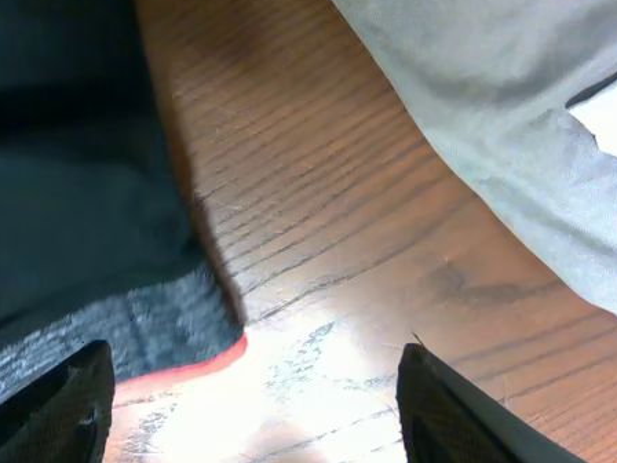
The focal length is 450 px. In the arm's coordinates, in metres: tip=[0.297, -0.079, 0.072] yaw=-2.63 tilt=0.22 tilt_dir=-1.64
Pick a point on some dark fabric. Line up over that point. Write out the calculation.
Dark fabric: at (4, 218)
Spot straight below the gripper: (230, 251)
Error right in the image ~ -0.083 m
Error up in the image ~ 0.016 m
Image right, in the arm's axes = (cos(yaw), sin(yaw)) = (cos(-2.63), sin(-2.63)) = (-0.872, -0.490)
Image up, in the arm's axes = (-sin(yaw), cos(yaw)) = (0.490, -0.872)
Move = error right * image right + error up * image up = -0.083 * (-0.872, -0.490) + 0.016 * (0.490, -0.872) = (0.080, 0.027) m
New position = tip + move = (0.297, -0.079) + (0.080, 0.027) = (0.377, -0.052) m
Distance to move = sqrt(0.080**2 + 0.027**2) = 0.084 m
Already lined up (within 0.02 m)? 0.084 >= 0.02, so no
